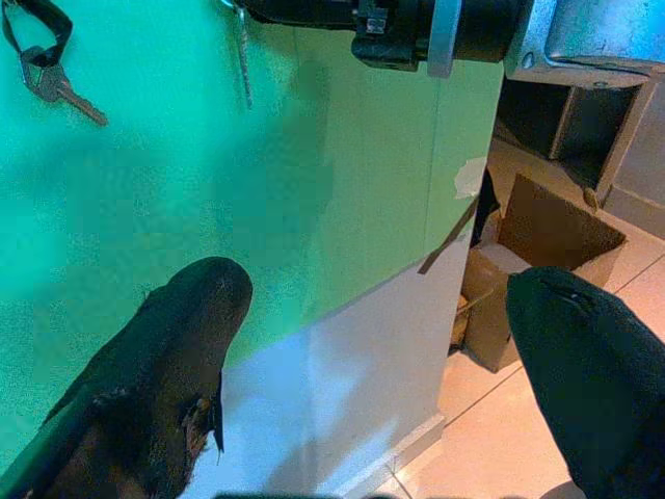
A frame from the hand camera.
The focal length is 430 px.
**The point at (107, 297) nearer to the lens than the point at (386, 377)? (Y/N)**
Y.

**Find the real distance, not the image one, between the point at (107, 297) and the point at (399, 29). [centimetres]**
22.7

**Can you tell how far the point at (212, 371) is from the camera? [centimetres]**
8.1

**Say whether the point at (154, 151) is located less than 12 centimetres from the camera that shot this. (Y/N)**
N.

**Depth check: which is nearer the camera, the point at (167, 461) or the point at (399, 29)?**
point at (167, 461)

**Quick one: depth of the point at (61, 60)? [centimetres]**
18.6

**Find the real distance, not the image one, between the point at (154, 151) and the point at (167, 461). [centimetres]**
20.2

